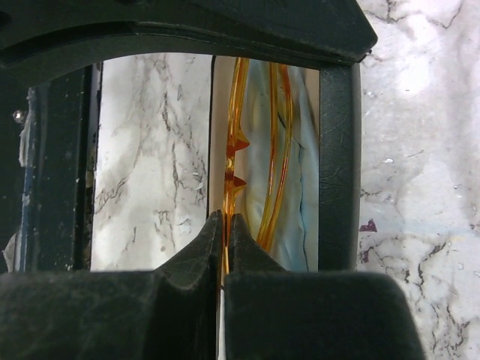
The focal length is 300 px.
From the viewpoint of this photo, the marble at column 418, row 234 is 0.157m away.
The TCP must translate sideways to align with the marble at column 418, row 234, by 0.101m to the right.
